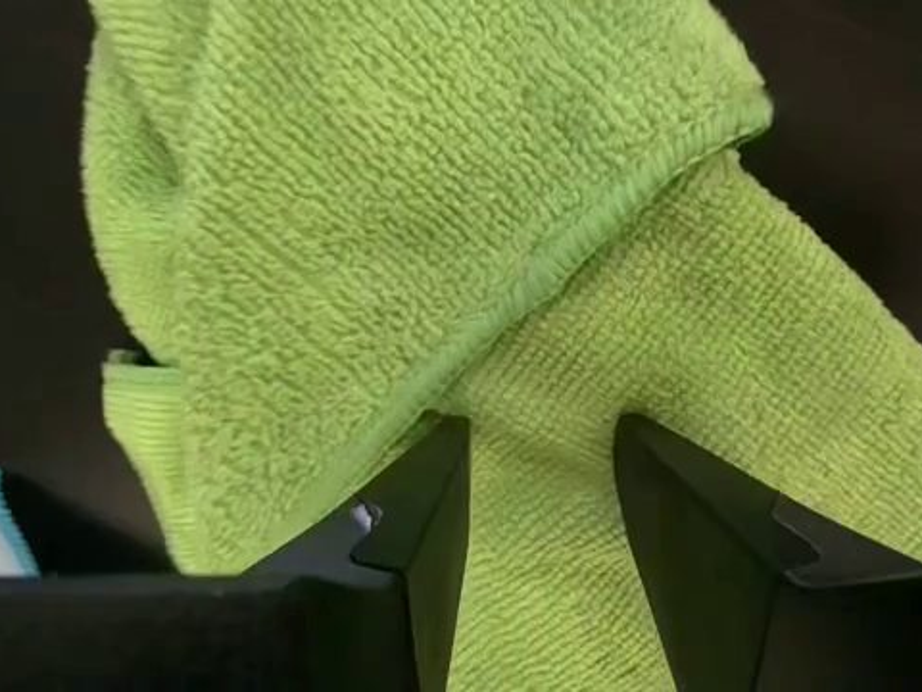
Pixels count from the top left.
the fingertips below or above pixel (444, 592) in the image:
Above.
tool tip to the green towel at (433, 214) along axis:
1cm.
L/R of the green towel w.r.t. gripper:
Left.
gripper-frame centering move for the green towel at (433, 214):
Left: 2cm, then up: 4cm.
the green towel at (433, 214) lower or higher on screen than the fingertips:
Higher.
